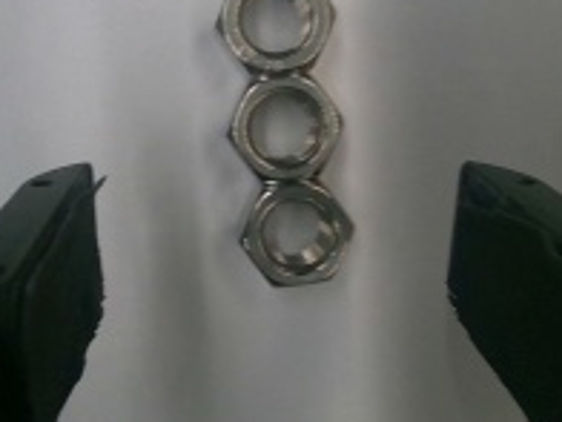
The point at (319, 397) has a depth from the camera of 0.144 meters.
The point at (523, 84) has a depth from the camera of 0.138 meters.
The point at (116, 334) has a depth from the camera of 0.136 meters.
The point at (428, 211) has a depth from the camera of 0.140 meters.
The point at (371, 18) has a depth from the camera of 0.132 meters.
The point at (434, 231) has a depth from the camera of 0.141 meters.
